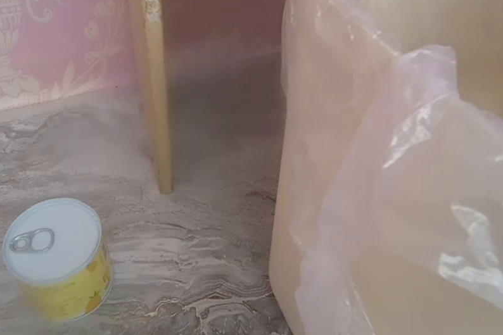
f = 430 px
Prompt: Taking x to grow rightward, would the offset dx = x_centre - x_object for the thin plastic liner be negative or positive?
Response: negative

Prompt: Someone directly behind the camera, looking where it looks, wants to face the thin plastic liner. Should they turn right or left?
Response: right

